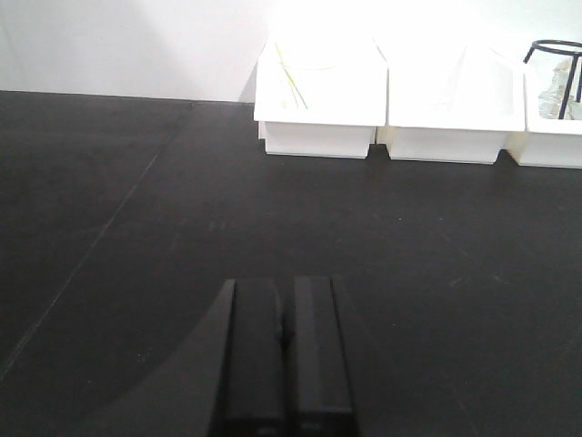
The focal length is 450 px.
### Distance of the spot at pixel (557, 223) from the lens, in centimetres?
About 45.2cm.

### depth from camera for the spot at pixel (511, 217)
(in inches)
The camera is 18.1in from the spot at pixel (511, 217).

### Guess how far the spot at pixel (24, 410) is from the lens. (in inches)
It's about 10.3in away.

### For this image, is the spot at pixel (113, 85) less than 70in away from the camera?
yep

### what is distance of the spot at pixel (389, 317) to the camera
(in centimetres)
Maybe 33.2cm.

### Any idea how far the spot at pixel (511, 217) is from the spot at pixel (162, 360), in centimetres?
The distance is about 36.1cm.

